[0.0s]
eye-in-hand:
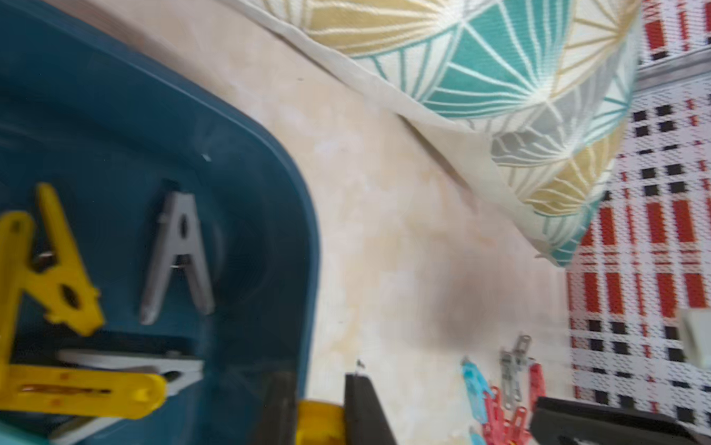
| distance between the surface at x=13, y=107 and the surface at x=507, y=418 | 49.2 centimetres |
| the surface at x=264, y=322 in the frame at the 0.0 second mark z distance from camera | 15.6 centimetres |
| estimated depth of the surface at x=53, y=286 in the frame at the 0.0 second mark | 12.0 centimetres |
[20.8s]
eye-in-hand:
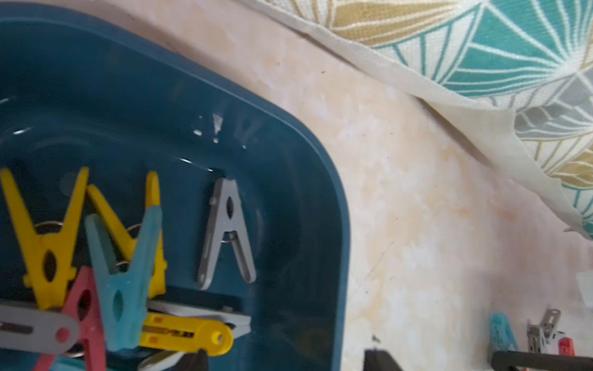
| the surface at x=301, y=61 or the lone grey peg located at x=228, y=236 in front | The lone grey peg located at x=228, y=236 |
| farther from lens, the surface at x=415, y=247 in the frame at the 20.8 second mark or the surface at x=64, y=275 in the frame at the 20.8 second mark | The surface at x=415, y=247 in the frame at the 20.8 second mark |
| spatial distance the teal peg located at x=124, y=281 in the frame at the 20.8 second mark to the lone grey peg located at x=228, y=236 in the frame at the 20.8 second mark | 6.0 centimetres |
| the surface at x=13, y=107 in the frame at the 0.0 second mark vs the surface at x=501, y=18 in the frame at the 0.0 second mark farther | The surface at x=501, y=18 in the frame at the 0.0 second mark |
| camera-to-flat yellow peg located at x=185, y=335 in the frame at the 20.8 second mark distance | 14.2 centimetres |
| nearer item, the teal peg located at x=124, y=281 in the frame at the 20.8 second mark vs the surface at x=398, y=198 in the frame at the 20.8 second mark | The teal peg located at x=124, y=281 in the frame at the 20.8 second mark |
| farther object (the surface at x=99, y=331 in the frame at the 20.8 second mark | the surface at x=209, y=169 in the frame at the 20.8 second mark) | The surface at x=209, y=169 in the frame at the 20.8 second mark |
